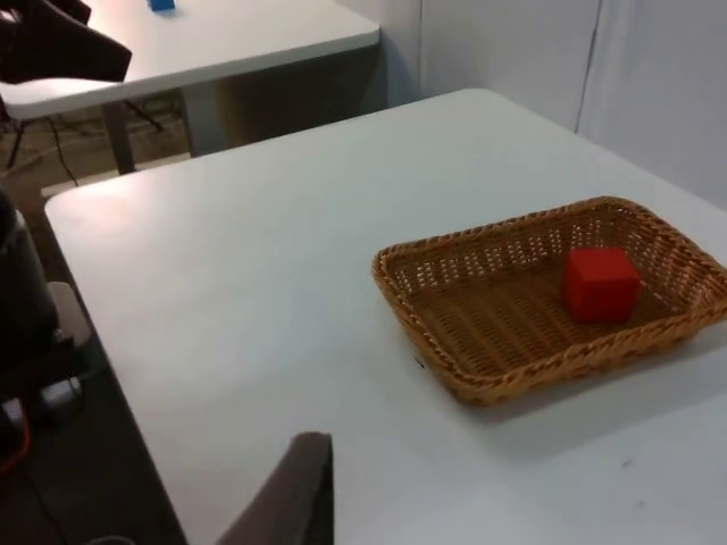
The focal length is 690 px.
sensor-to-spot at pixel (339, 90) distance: 146 cm
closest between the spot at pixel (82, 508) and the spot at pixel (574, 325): the spot at pixel (574, 325)
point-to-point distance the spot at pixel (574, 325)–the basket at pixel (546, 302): 4 cm
